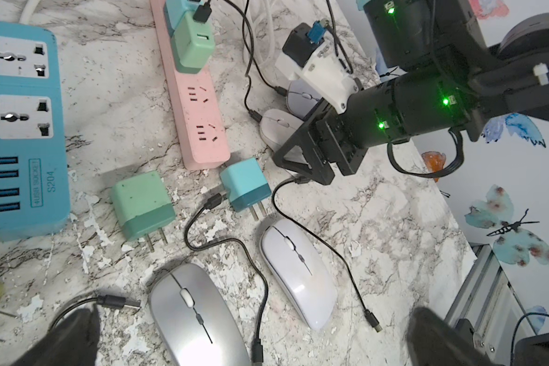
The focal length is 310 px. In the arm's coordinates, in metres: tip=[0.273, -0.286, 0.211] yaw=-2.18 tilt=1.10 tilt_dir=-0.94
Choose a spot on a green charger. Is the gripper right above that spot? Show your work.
Green charger: pixel (140, 199)
Where the gripper would land: (104, 331)
Gap right in the picture: about 0.003 m
Gap up in the picture: about 0.090 m
Picture right, in the arm's axes = (cos(yaw), sin(yaw)) = (cos(-2.18), sin(-2.18)) = (-0.572, -0.820)
Picture up, in the arm's axes = (-sin(yaw), cos(yaw)) = (0.820, -0.572)
Move = gap right * picture right + gap up * picture up = 0.003 * (-0.572, -0.820) + 0.090 * (0.820, -0.572) = (0.072, -0.054) m
Target = tip + move = (0.273, -0.286) + (0.072, -0.054) = (0.345, -0.340) m
Distance to move = sqrt(0.072^2 + (-0.054)^2) = 0.090 m
Lined up (within 0.02 m)? 0.090 >= 0.02, so no
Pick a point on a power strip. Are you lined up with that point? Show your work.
Power strip: pixel (25, 156)
Where the gripper would land: (104, 331)
Gap right in the picture: about -0.084 m
Gap up in the picture: about 0.101 m
Picture right, in the arm's axes = (cos(yaw), sin(yaw)) = (cos(-2.18), sin(-2.18)) = (-0.572, -0.820)
Picture up, in the arm's axes = (-sin(yaw), cos(yaw)) = (0.820, -0.572)
Move = gap right * picture right + gap up * picture up = -0.084 * (-0.572, -0.820) + 0.101 * (0.820, -0.572) = (0.131, 0.011) m
Target = tip + move = (0.273, -0.286) + (0.131, 0.011) = (0.404, -0.275) m
Distance to move = sqrt(0.131^2 + 0.011^2) = 0.131 m
Lined up (within 0.02 m)? 0.131 >= 0.02, so no
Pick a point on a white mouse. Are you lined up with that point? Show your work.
White mouse: pixel (281, 123)
Where the gripper would land: (104, 331)
Gap right in the picture: about 0.163 m
Gap up in the picture: about 0.220 m
Picture right, in the arm's axes = (cos(yaw), sin(yaw)) = (cos(-2.18), sin(-2.18)) = (-0.572, -0.820)
Picture up, in the arm's axes = (-sin(yaw), cos(yaw)) = (0.820, -0.572)
Move = gap right * picture right + gap up * picture up = 0.163 * (-0.572, -0.820) + 0.220 * (0.820, -0.572) = (0.087, -0.259) m
Target = tip + move = (0.273, -0.286) + (0.087, -0.259) = (0.360, -0.545) m
Distance to move = sqrt(0.087^2 + (-0.259)^2) = 0.273 m
Lined up (within 0.02 m)? 0.273 >= 0.02, so no
